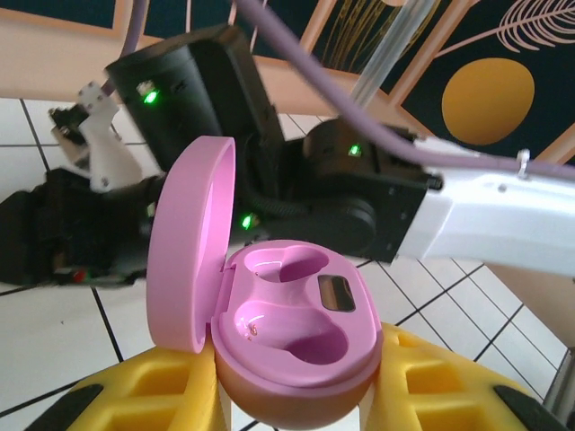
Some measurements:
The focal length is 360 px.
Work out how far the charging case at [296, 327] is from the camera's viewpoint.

approximately 0.083 m

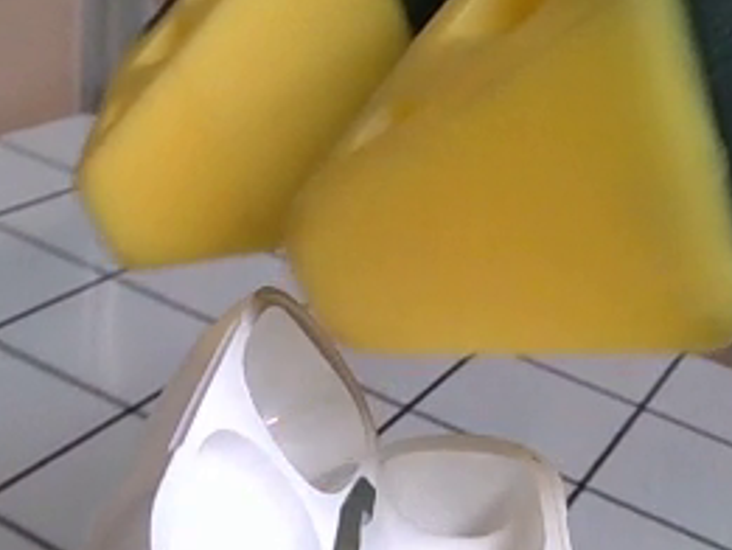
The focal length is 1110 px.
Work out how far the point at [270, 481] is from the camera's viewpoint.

approximately 0.089 m

